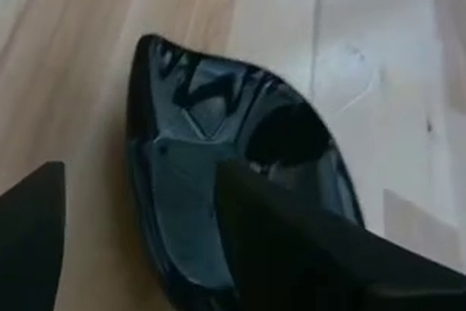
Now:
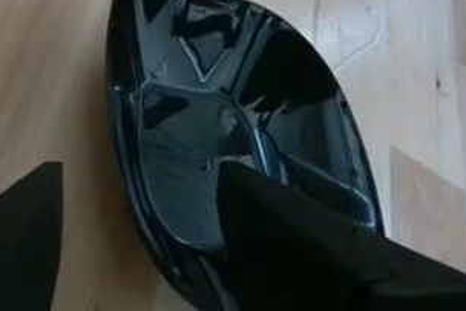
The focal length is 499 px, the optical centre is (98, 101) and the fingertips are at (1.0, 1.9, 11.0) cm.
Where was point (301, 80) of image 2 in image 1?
[298, 133]
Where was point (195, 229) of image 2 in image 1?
[205, 269]
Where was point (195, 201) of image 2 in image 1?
[204, 243]
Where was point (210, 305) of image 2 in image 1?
out of view
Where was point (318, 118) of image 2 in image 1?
[312, 167]
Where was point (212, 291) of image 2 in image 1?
out of view
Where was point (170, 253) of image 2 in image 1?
[183, 292]
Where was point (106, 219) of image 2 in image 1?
[125, 266]
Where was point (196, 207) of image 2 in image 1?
[205, 249]
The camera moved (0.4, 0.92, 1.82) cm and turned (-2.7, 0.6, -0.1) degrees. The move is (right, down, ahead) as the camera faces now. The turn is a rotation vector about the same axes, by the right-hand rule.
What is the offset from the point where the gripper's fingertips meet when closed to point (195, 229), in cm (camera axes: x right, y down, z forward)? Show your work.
Same point in image 1: (205, 269)
Lens distortion: small, but there's too little parallax to triangulate reliably
Estimated depth ≈ 12.1 cm
Right of the camera = (x - centre x) * depth / focal length = (195 - 98) * 12.1 / 499 = 2.4 cm
Down from the camera = (y - centre y) * depth / focal length = (229 - 101) * 12.1 / 499 = 3.1 cm
Offset = (right, down, depth) - fingertips = (2.4, 3.1, 12.1) - (1.0, 1.9, 11.0) = (1.4, 1.2, 1.1) cm
Between the fingers? maybe
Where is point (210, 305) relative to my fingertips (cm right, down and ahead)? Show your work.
Same point in image 1: out of view, so can't triangulate
Estimated depth ≈ 10.5 cm
Right of the camera = (x - centre x) * depth / focal length = (210 - 98) * 10.5 / 499 = 2.4 cm
Down from the camera = (y - centre y) * depth / focal length = (305 - 101) * 10.5 / 499 = 4.3 cm
Offset = (right, down, depth) - fingertips = (2.4, 4.3, 10.5) - (1.0, 1.9, 11.0) = (1.4, 2.4, -0.5) cm
Between the fingers? no
